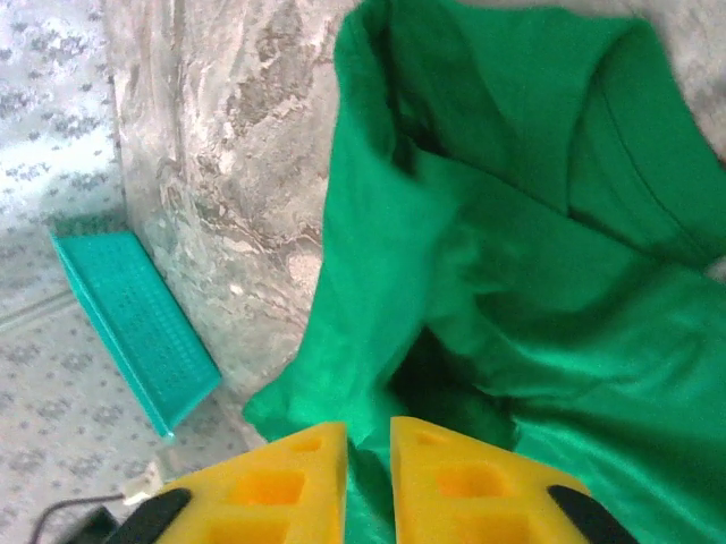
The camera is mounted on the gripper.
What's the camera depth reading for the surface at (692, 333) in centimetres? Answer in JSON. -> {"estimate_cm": 13.4}
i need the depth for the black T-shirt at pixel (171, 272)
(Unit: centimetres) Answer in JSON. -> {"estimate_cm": null}
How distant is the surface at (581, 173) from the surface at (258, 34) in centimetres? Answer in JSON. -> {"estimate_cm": 19.5}
